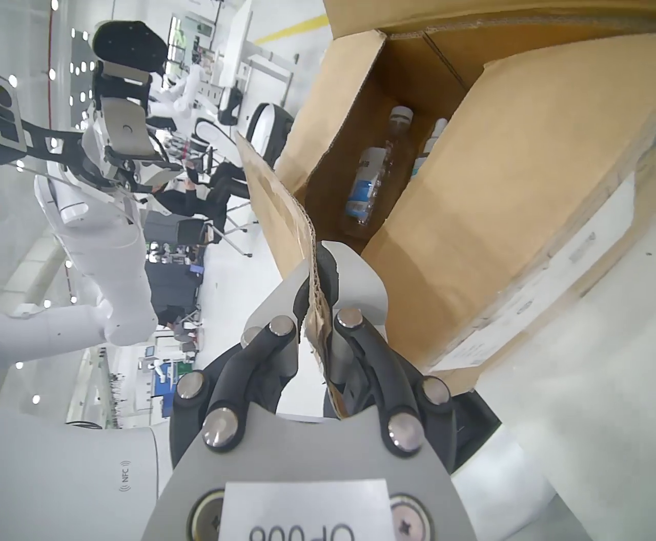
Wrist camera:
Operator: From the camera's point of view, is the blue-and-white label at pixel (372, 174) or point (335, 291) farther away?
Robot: the blue-and-white label at pixel (372, 174)
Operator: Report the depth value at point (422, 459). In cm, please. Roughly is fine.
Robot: approx. 5 cm
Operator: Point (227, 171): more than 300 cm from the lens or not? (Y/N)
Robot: N
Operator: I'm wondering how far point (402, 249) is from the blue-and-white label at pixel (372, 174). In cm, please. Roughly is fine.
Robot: approx. 19 cm
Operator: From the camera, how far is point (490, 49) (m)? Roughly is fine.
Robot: approx. 0.14 m
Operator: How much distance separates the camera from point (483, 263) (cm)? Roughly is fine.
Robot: approx. 12 cm
